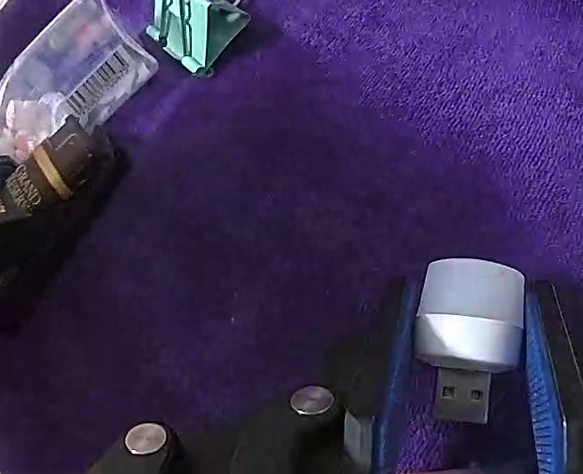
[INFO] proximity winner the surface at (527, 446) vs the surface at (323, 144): surface at (527, 446)
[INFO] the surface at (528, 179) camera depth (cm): 13
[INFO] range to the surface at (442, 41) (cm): 15
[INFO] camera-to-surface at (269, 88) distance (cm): 17
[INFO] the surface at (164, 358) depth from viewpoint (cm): 15
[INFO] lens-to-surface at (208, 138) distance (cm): 17
